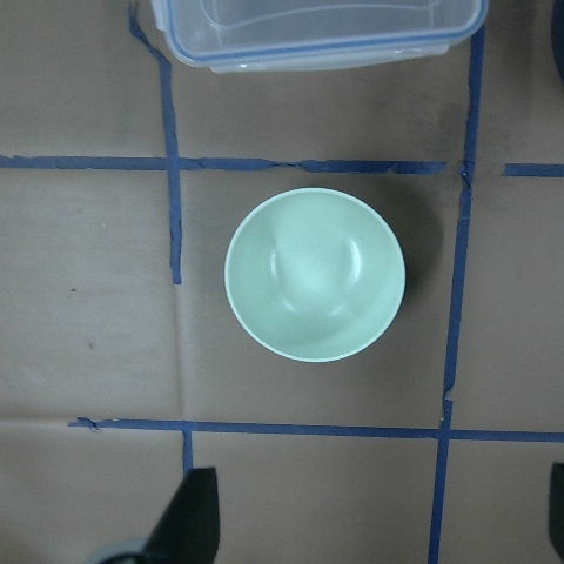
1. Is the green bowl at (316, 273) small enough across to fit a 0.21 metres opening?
yes
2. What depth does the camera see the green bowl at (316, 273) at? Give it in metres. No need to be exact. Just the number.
0.46
